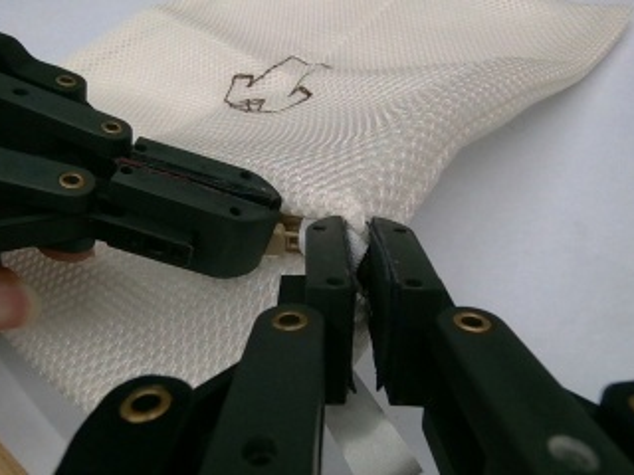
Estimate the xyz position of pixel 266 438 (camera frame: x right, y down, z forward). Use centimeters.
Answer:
(-0.6, 2.2, 4.8)

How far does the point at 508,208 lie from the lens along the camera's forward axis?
0.19 meters

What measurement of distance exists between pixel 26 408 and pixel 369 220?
14.4 centimetres

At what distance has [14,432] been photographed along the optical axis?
15.0 centimetres

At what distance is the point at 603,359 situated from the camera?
0.15 metres

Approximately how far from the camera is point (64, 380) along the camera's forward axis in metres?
0.14

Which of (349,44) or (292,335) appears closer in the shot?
(292,335)

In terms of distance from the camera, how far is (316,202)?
4.15 inches

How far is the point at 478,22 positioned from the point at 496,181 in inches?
5.45

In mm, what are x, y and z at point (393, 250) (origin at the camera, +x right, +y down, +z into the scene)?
(15, 3, 86)

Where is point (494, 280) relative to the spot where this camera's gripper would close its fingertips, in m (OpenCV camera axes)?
(0.062, 0.011, 0.061)

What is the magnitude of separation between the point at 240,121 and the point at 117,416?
18.9 cm

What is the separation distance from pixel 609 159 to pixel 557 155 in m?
0.02

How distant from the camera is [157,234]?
0.348 ft

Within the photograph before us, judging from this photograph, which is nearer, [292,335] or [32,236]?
[292,335]

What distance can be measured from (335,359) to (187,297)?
84 millimetres

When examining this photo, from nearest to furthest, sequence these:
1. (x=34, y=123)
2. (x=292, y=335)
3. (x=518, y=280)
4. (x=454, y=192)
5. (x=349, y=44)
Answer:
(x=292, y=335) < (x=34, y=123) < (x=518, y=280) < (x=454, y=192) < (x=349, y=44)

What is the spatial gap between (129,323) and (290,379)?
0.10 m

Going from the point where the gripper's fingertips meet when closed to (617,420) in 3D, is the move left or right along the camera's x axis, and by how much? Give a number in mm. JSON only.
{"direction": "right", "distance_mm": 28}

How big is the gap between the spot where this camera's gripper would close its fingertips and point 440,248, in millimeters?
84

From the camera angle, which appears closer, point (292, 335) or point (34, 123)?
point (292, 335)

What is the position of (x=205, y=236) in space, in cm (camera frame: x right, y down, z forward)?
(-2.5, 0.0, 9.6)

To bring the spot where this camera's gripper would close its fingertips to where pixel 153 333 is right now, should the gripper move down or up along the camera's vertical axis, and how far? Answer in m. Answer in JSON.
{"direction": "down", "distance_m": 0.025}

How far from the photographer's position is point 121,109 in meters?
0.25

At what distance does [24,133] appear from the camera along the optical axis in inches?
4.56

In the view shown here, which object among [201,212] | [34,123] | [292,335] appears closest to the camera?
[292,335]

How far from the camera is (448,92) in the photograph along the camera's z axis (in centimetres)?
15.9
